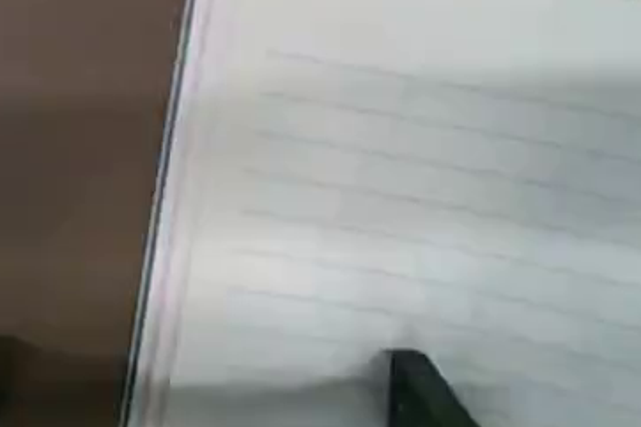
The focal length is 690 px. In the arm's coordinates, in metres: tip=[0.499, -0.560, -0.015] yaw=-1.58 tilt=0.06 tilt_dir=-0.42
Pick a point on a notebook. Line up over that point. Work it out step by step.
Notebook: pixel (523, 181)
Spot straight below the gripper: (193, 353)
Error right in the picture ~ 0.066 m
Error up in the picture ~ 0.043 m
Picture right, in the arm's axes = (cos(yaw), sin(yaw)) = (cos(-1.58), sin(-1.58)) = (-0.009, -1.000)
Picture up, in the arm's axes = (-sin(yaw), cos(yaw)) = (1.000, -0.009)
Move = error right * picture right + error up * picture up = 0.066 * (-0.009, -1.000) + 0.043 * (1.000, -0.009) = (0.042, -0.066) m
Target = tip + move = (0.499, -0.560) + (0.042, -0.066) = (0.541, -0.626) m
Length of the move = sqrt(0.042**2 + (-0.066)**2) = 0.078 m
Lined up before moving (within 0.02 m)? 0.078 >= 0.02, so no
